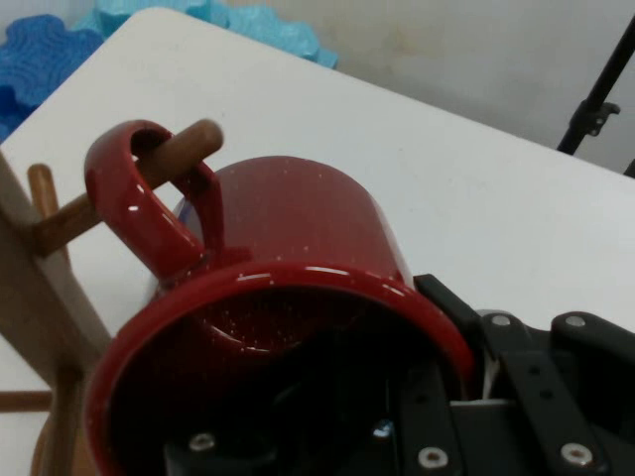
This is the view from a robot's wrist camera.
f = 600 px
d(the red mug at (297, 217), the spot at (550, 79)) (centimeters): 96
camera depth of the red mug at (297, 217) (centimeters): 15
the spot at (382, 43) camera range (centimeters): 107
dist the spot at (406, 222) to the spot at (60, 202) (centimeters): 29
the spot at (105, 71) z-depth (centimeters): 58
the spot at (406, 222) z distance from camera (centimeters): 51
camera depth of the spot at (550, 79) (centimeters): 99
